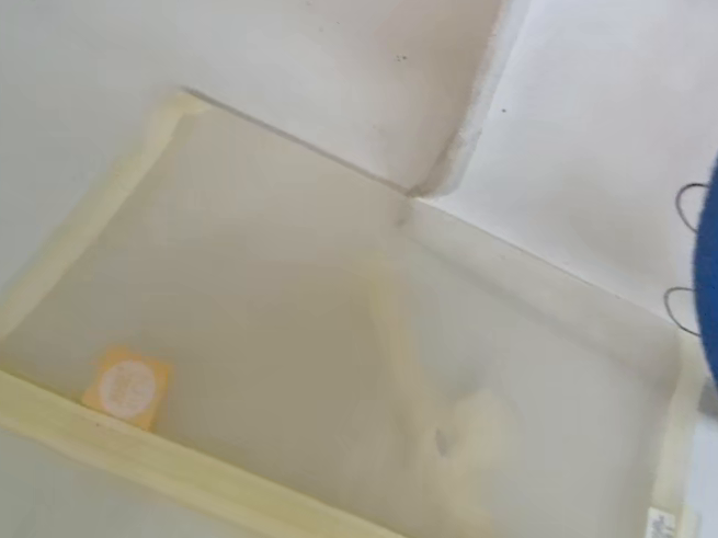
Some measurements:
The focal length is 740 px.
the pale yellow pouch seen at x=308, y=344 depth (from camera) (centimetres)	29
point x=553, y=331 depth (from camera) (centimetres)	29
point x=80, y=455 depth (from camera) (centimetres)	28
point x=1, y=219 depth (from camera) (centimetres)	30
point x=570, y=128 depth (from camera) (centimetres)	22
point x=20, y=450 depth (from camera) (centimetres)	28
